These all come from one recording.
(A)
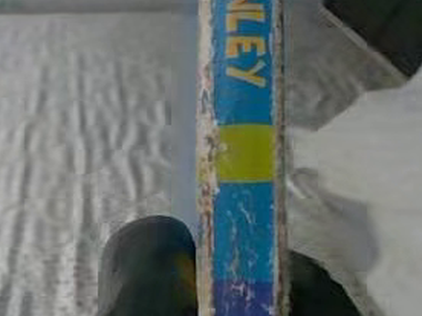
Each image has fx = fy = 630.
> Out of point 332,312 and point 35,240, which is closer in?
point 332,312
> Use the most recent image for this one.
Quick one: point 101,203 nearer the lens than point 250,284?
no
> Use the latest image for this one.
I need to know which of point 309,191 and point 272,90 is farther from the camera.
point 309,191
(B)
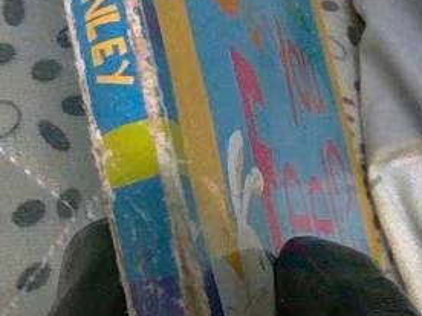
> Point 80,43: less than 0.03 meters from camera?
no
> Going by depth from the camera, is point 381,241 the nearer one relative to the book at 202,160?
no
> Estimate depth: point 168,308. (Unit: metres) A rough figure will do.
0.07 meters
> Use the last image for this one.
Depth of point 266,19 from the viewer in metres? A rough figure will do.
0.16 meters
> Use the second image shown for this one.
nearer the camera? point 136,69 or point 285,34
point 136,69
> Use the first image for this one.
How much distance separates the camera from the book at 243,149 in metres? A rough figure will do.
0.07 meters
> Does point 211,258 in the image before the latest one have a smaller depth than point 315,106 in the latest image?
yes
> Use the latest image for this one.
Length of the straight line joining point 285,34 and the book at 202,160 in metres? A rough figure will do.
0.11 meters
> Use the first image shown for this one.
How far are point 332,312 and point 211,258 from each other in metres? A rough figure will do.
0.02 meters
